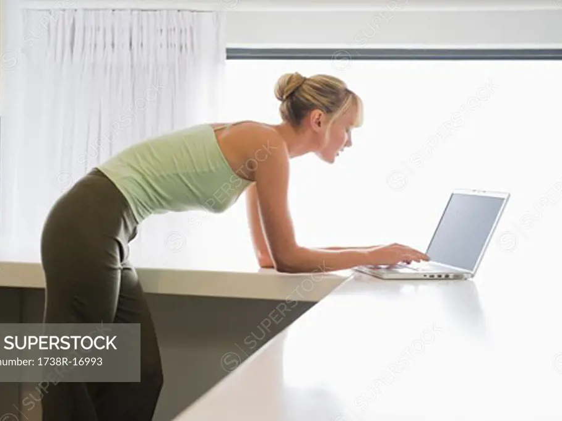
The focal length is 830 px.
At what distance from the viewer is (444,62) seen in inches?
159

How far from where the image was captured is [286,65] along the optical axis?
162 inches

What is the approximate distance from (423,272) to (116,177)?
736 mm

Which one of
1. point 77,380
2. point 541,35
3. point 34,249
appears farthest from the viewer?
point 541,35

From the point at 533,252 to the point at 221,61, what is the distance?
1764mm

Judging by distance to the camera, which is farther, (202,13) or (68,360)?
(202,13)

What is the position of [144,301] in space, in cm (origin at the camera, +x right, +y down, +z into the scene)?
(-32, 22, 197)

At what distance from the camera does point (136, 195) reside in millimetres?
1865

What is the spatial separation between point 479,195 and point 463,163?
2.07m

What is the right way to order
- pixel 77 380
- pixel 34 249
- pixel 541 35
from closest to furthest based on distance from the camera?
pixel 77 380
pixel 34 249
pixel 541 35

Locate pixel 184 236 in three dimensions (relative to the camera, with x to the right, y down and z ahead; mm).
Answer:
(-461, 124, 3945)

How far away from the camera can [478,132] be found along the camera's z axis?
4.07 m

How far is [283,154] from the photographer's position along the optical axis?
1.85 m

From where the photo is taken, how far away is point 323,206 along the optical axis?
4204 millimetres

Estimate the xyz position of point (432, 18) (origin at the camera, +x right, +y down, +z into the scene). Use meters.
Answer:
(0.69, -0.88, 3.80)

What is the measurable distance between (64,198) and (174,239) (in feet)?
7.02

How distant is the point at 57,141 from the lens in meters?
4.07

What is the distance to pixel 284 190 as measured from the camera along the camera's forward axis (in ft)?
6.08

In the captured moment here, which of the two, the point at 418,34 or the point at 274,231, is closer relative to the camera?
the point at 274,231

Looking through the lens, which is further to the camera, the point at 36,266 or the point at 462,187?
the point at 462,187

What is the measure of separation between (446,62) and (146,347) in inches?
102

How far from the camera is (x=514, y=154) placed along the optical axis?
405 cm

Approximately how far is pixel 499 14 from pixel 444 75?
429mm
